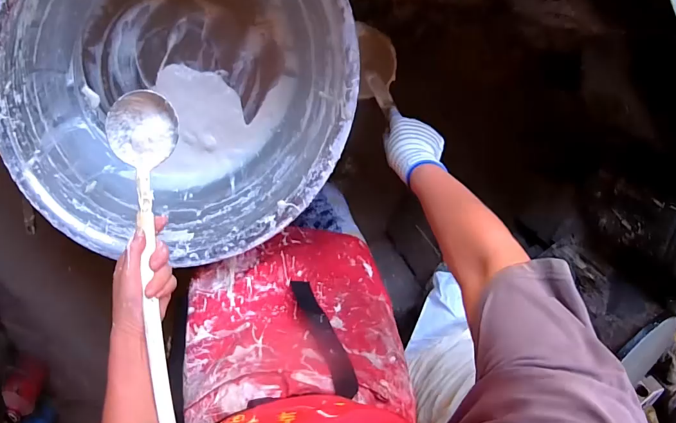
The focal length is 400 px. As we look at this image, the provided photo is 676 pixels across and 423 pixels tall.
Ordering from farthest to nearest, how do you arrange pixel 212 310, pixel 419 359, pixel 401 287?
1. pixel 401 287
2. pixel 419 359
3. pixel 212 310

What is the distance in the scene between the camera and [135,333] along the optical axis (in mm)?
381

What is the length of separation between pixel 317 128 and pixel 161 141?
0.21 meters

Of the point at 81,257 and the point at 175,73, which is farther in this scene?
the point at 81,257

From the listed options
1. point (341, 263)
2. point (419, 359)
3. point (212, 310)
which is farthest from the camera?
point (419, 359)

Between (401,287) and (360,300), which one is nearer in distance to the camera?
(360,300)

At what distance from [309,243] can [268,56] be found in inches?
12.95

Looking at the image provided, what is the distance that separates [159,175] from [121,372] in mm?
364

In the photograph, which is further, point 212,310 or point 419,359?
point 419,359

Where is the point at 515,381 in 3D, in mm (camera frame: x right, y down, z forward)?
(119, 119, 232)

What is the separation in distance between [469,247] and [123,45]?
59.3 cm

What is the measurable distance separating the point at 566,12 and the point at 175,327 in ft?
2.96

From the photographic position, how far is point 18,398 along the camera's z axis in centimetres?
105.7

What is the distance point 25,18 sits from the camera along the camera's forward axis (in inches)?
14.68

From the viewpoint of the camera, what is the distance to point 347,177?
125.8 cm

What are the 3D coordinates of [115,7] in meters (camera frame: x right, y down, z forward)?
(-0.365, -0.318, 0.500)

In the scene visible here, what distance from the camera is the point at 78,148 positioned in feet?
1.78

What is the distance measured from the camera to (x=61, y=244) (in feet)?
4.03

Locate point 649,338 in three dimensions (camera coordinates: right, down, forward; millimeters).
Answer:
(815, 370, 764)

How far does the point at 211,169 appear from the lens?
63.8cm

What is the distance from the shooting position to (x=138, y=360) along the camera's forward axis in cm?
37.2

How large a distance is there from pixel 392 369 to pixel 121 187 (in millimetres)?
509

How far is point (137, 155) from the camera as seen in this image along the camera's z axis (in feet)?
1.46
